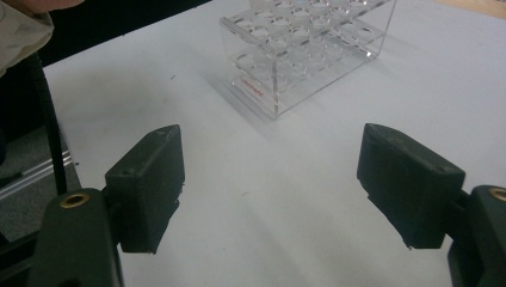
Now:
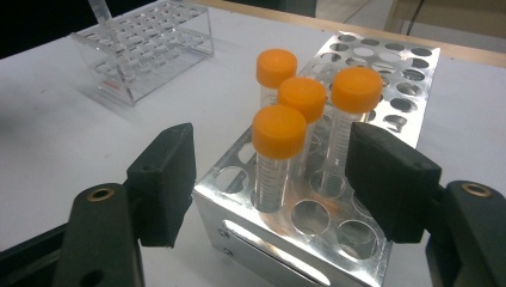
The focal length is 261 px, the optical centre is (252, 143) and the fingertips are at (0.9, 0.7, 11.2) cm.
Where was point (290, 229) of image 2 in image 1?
out of view
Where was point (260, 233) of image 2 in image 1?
out of view
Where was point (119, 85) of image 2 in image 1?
[266, 92]
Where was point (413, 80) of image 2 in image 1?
out of view
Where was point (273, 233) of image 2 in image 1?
out of view
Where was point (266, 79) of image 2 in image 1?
out of view
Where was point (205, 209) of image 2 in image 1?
out of view
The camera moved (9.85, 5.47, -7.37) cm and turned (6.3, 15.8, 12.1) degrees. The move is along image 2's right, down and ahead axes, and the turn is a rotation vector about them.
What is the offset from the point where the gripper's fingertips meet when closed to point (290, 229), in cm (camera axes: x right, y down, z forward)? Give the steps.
Match in image 1: out of view, so can't triangulate
Depth by eye ≈ 12.7 cm
Right of the camera = (x - centre x) · depth / focal length = (290 - 252) · 12.7 / 261 = 1.8 cm
Down from the camera = (y - centre y) · depth / focal length = (229 - 143) · 12.7 / 261 = 4.2 cm
Offset = (right, down, depth) - fingertips = (1.8, 4.2, 12.7) - (0.9, 0.7, 11.2) = (0.9, 3.5, 1.5) cm
If I closed now, would that point be between the fingertips? no
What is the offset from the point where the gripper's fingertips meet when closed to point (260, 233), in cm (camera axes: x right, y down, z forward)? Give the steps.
Match in image 1: out of view, so can't triangulate
Depth by eye ≈ 13.6 cm
Right of the camera = (x - centre x) · depth / focal length = (260 - 252) · 13.6 / 261 = 0.4 cm
Down from the camera = (y - centre y) · depth / focal length = (233 - 143) · 13.6 / 261 = 4.7 cm
Offset = (right, down, depth) - fingertips = (0.4, 4.7, 13.6) - (0.9, 0.7, 11.2) = (-0.5, 4.0, 2.4) cm
If I closed now, would that point be between the fingertips? no
